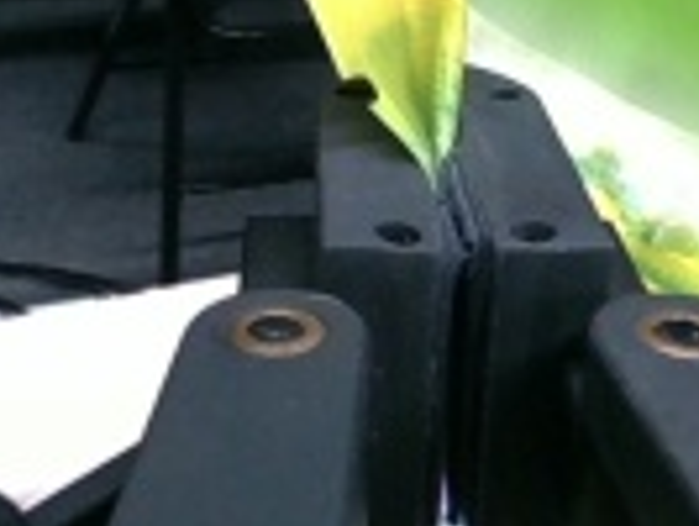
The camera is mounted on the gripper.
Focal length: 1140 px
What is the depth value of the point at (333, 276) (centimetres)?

8.4 centimetres

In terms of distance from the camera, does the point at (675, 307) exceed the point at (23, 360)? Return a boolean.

false

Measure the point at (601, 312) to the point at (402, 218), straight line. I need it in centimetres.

1.7 centimetres

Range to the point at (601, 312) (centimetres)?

7.9 centimetres

